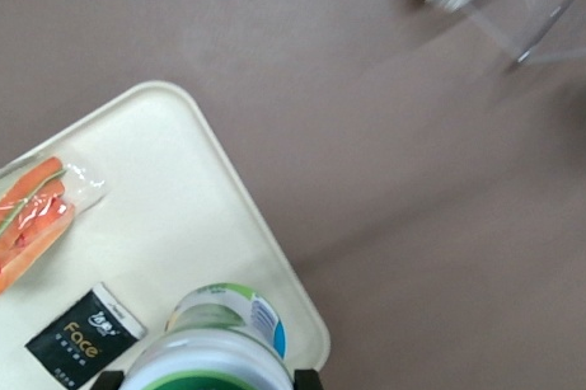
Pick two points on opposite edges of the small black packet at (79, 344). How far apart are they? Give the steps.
True size ≈ 7.5 cm
Edge pixels: (49, 370), (123, 307)
Size in pixels = √((123 - 49)² + (370 - 307)²) = 97 px
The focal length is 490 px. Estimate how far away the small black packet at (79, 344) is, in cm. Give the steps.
Distance = focal length × true size / size in pixels = 490 × 7.5 / 97 = 37.9 cm
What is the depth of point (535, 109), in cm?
37.1
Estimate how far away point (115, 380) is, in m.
0.14
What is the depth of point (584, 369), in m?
0.41
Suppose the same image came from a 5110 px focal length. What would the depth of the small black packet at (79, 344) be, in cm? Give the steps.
Distance = focal length × true size / size in pixels = 5110 × 7.5 / 97 = 395.1 cm
